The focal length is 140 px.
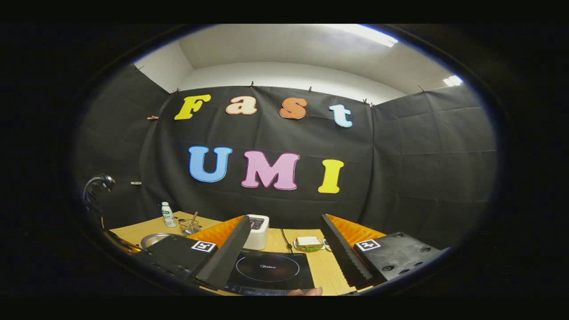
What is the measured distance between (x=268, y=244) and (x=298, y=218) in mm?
348

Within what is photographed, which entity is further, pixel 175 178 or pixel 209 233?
pixel 175 178

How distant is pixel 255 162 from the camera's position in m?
0.860

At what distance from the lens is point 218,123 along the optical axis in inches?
34.03

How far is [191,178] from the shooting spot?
855 mm

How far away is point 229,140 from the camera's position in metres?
0.865

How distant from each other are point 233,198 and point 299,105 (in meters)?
0.901

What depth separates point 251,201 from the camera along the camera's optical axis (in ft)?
2.826

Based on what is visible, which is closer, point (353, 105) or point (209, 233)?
point (209, 233)

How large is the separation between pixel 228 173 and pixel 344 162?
816 millimetres

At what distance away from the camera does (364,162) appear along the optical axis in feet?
2.988

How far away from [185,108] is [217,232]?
3.700ft

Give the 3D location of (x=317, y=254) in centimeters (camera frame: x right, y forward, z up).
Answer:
(15.1, 48.2, -44.0)

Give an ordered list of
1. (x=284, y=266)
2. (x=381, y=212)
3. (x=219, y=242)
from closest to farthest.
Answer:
(x=219, y=242)
(x=284, y=266)
(x=381, y=212)

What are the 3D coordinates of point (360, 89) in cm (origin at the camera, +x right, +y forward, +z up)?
(77.0, 91.6, 93.6)

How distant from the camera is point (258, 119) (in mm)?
871

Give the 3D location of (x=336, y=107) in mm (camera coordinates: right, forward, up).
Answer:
(411, 901, 572)

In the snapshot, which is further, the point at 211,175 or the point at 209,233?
the point at 211,175

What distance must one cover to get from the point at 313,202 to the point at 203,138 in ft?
3.172

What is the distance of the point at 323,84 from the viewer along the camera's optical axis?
0.927m

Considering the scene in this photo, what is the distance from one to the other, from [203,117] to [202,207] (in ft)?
2.612

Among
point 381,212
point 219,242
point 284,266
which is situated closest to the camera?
point 219,242

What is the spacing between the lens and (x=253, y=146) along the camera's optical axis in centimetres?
87.0
